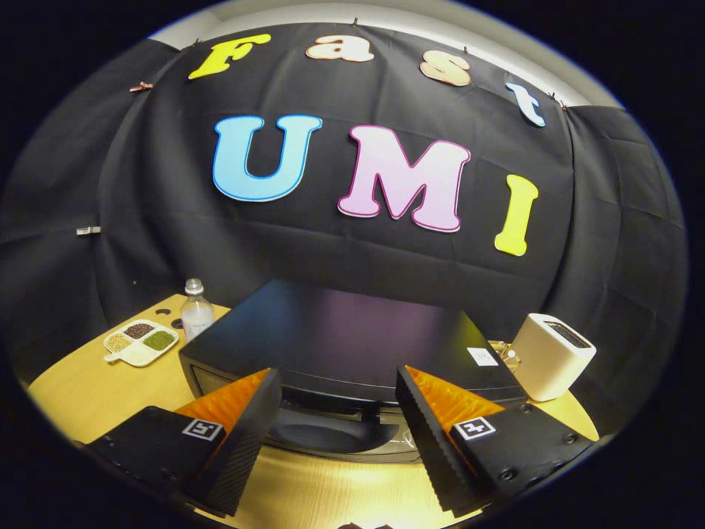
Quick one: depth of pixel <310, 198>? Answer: 24.7in
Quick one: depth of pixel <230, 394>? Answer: 3.6in
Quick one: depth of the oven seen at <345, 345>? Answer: 8.5in
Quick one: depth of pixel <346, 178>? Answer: 24.6in
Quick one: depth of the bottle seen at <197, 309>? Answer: 12.0in
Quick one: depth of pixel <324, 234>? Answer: 25.6in
